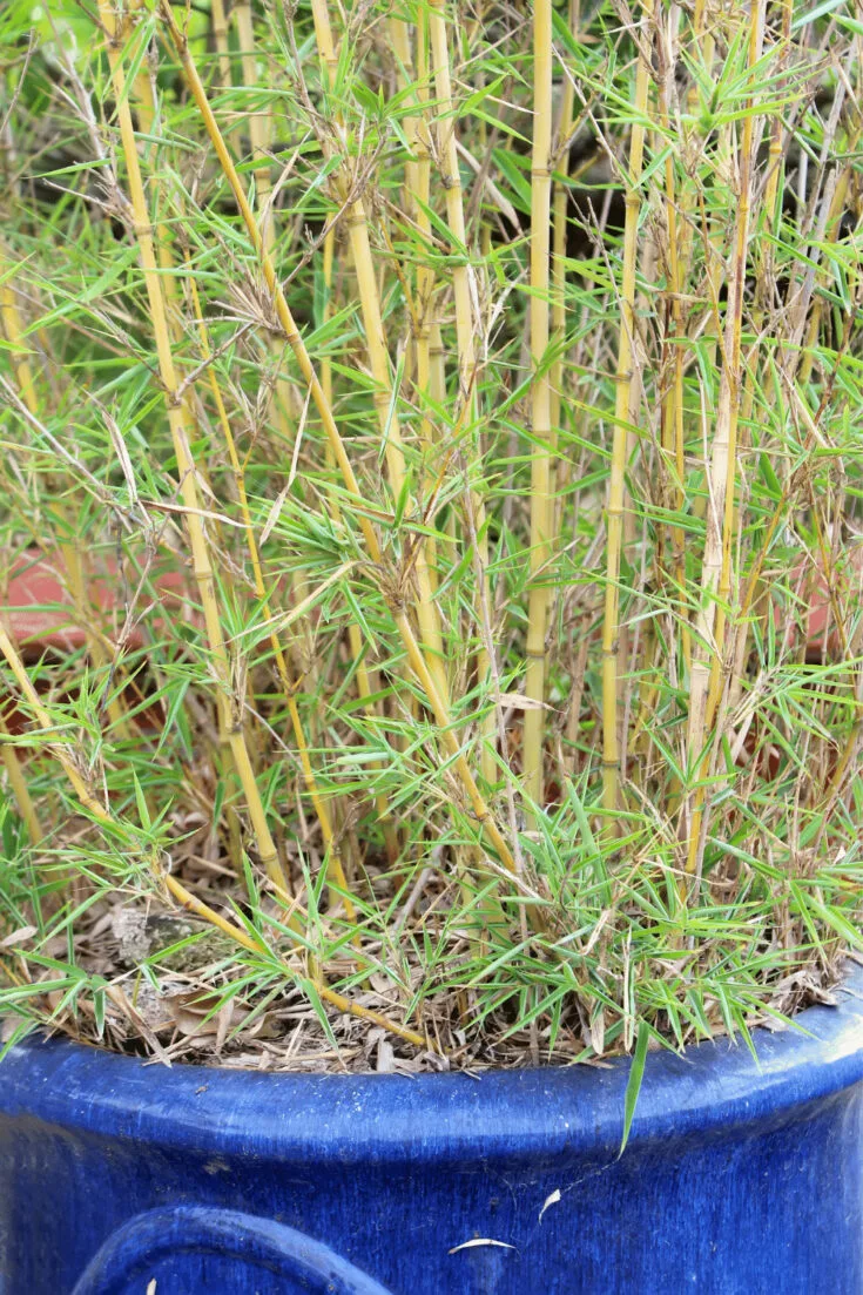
1. From the camera, how far is the green bamboo leaf near (634, 1081), in m? Tell me briefly.
1.23 m from the camera.
2. Okay, and how long is the green bamboo leaf near (634, 1081), in m? Answer in a sentence.
I'd put the green bamboo leaf near (634, 1081) at 0.09 m.
